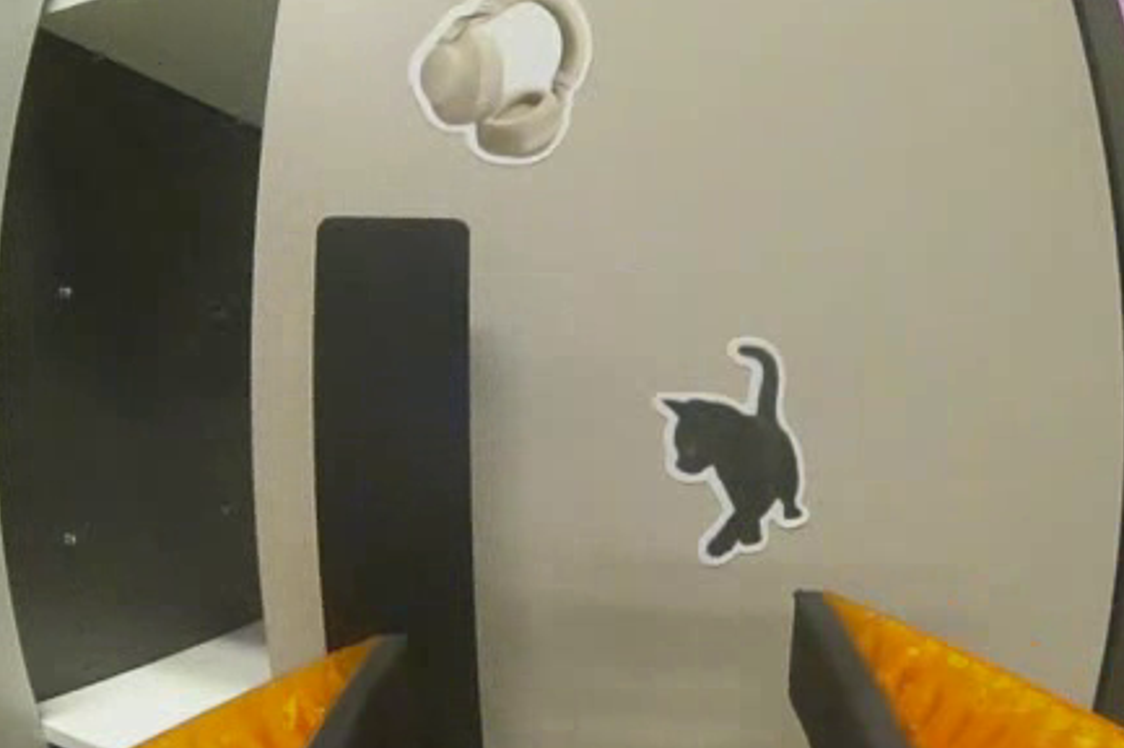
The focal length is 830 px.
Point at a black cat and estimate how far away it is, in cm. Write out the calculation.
Position in the image: (738, 448)
Opposite edges: (664, 465), (796, 438)
Size in pixels = sqrt((796 - 664)^2 + (465 - 438)^2) = 135 px
Real size ≈ 3.7 cm
Distance = focal length * real size / size in pixels = 830 * 3.7 / 135 = 22.7 cm
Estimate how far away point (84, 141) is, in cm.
43.4
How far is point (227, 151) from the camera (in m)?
0.60
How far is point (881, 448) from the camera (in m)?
0.21
